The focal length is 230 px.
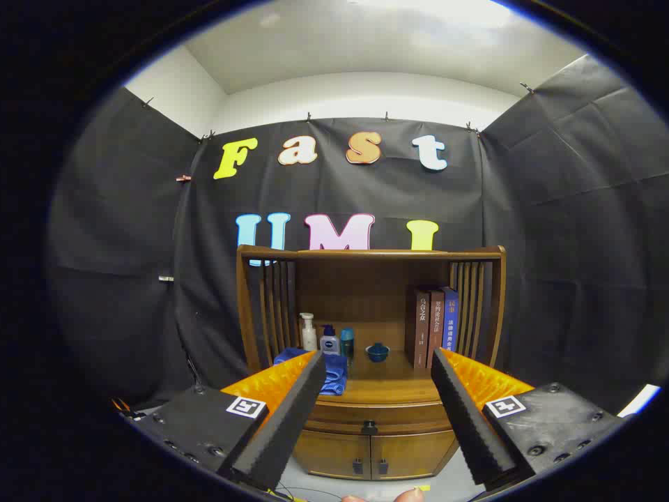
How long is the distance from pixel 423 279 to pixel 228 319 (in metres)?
1.08

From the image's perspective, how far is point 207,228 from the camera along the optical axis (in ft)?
4.01

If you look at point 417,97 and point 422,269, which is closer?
point 422,269

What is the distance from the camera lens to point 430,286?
64.7 cm

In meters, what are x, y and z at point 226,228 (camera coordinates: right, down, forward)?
(-0.639, -0.153, 1.226)

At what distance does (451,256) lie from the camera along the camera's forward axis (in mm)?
397

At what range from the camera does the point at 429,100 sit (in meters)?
1.36

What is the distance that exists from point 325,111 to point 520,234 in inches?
63.54

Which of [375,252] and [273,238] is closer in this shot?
[375,252]

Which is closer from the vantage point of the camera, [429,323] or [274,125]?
[429,323]

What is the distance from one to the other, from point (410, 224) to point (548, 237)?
0.69m

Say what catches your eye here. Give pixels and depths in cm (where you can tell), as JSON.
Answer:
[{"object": "little blue bowl", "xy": [377, 352], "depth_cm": 61.9}, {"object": "folded blue cloth", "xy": [329, 373]}, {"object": "small blue-labelled bottle", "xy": [329, 341], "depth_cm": 65.1}, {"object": "small dark knob", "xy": [369, 427], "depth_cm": 36.5}, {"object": "countertop", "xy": [382, 390], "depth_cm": 44.8}]

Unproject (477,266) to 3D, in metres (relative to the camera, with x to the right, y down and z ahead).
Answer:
(0.361, 0.044, 0.497)

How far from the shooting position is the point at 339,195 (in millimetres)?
1205

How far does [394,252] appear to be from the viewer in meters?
0.42

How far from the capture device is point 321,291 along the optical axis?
30.96 inches

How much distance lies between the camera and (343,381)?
0.48m

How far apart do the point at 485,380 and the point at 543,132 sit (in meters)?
1.25
